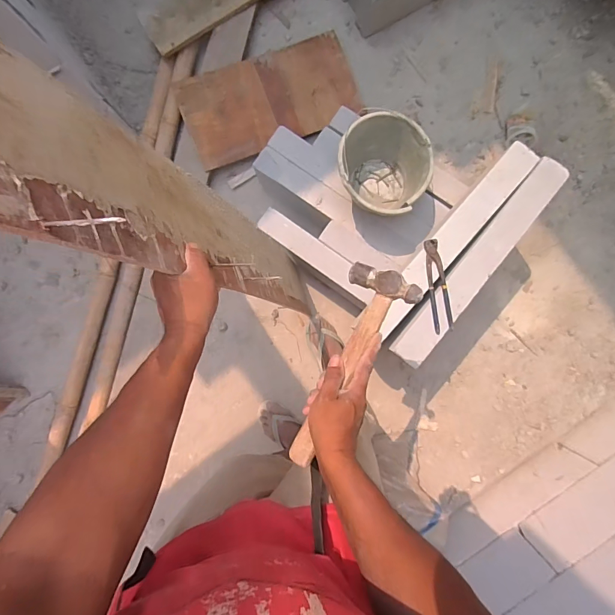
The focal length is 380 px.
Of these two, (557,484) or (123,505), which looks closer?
(123,505)

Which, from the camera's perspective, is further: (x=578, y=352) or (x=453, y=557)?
(x=578, y=352)

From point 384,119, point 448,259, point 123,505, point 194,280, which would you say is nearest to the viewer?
point 123,505

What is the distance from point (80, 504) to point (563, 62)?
1775 mm

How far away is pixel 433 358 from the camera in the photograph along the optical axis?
1275 millimetres

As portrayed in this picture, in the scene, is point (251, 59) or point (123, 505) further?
point (251, 59)

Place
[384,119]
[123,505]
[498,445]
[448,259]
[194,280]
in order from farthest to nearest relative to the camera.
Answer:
1. [498,445]
2. [384,119]
3. [448,259]
4. [194,280]
5. [123,505]

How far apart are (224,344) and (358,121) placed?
2.726ft

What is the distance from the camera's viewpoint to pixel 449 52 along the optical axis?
133.0cm

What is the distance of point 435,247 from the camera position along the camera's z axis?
90.7 cm

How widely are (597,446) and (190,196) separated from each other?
1.300 m

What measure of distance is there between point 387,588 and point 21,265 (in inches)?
58.47

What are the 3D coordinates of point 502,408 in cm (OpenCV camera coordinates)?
(65.0, 33.4, 127.1)

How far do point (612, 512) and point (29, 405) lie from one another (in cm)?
172.6

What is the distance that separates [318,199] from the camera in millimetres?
1139

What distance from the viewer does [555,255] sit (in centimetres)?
128.3

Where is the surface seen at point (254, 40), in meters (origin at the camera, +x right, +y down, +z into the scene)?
(-0.192, -0.977, 1.399)

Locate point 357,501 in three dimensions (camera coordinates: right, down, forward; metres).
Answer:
(0.057, 0.221, 0.435)

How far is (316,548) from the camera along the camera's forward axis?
46.7cm

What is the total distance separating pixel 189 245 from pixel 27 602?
360 mm

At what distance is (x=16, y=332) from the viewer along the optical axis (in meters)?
1.331

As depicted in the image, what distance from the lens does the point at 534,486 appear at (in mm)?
1118

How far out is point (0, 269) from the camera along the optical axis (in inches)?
52.24
